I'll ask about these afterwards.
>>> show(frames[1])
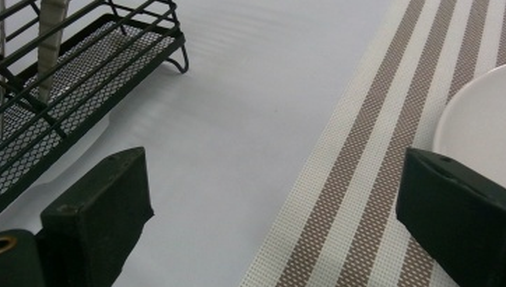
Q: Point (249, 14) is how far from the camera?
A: 27.3 centimetres.
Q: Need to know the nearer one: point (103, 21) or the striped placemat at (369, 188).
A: The striped placemat at (369, 188).
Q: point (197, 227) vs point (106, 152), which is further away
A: Point (106, 152).
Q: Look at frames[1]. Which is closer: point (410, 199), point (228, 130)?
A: Point (410, 199).
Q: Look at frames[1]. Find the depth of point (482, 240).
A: 6.6 centimetres.
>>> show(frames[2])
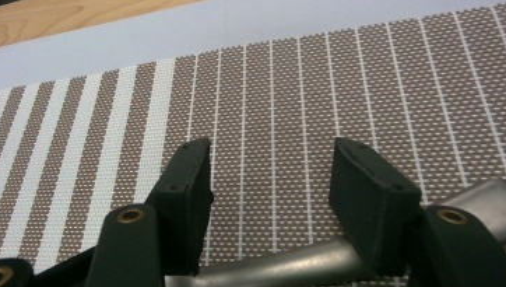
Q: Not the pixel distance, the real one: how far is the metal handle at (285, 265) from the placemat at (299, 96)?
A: 6.7 centimetres.
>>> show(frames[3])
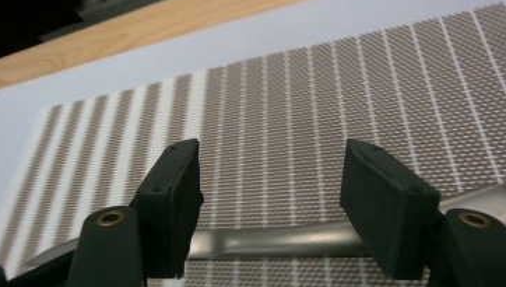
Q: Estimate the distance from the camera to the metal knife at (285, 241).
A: 12.4 centimetres.
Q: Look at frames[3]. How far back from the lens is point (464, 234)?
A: 6.2 centimetres.
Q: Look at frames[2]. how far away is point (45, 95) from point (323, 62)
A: 15.8 centimetres.
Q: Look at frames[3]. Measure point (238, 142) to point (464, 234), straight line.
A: 11.0 centimetres.
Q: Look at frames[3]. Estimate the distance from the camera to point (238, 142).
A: 15.8 centimetres.
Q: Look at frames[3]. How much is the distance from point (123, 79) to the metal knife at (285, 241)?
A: 16.6 centimetres.
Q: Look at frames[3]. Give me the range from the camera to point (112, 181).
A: 17.7 centimetres.
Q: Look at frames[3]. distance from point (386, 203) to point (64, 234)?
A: 17.5 centimetres.
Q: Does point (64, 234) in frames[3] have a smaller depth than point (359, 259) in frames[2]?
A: No.
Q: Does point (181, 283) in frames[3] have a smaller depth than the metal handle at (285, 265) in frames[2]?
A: No.
